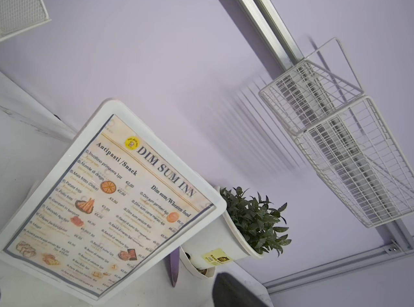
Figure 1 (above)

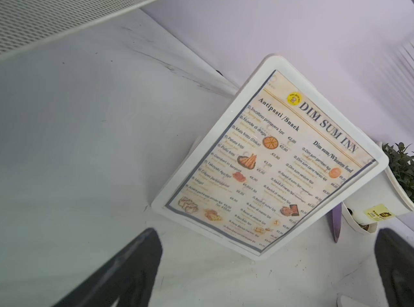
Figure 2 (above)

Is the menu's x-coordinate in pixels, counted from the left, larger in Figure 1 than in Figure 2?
No

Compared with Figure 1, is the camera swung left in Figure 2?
Yes

